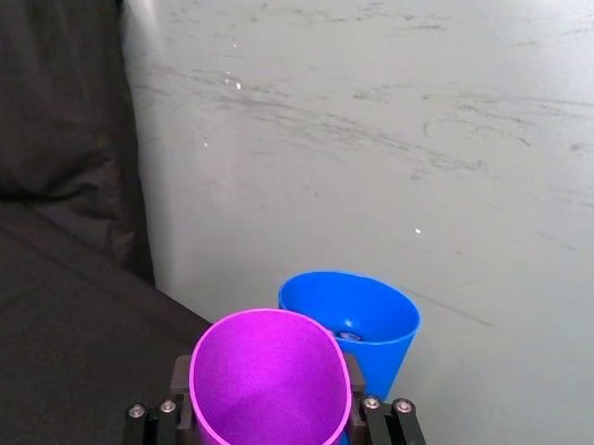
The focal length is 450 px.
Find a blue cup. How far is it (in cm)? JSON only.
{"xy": [374, 322], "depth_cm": 28.7}
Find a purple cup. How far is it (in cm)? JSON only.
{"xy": [283, 351], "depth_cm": 15.9}
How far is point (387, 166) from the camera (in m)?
0.564
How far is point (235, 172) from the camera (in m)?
0.776
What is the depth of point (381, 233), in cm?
60.2
